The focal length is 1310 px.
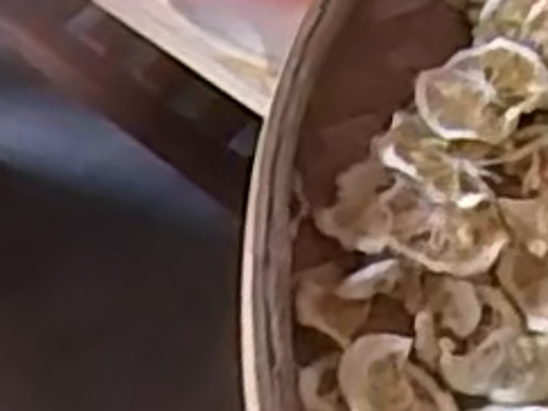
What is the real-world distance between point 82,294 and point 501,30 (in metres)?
0.539

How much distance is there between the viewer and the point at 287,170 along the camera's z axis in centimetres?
44.8

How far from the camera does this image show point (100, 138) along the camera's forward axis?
43.55 inches

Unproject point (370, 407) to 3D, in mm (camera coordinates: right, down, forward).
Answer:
(30, 62, 410)

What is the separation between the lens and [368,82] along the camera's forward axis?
50.0 cm

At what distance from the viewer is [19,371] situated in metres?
0.962

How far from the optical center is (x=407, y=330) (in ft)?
1.449

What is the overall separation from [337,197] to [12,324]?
559mm

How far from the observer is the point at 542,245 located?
0.440 metres

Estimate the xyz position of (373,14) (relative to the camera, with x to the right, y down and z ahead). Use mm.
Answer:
(39, -75, 514)

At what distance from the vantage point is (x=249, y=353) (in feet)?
1.346

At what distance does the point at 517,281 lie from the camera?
0.449 m

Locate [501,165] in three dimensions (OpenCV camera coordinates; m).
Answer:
(0.082, -0.014, 0.476)

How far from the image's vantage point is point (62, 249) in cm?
97.6
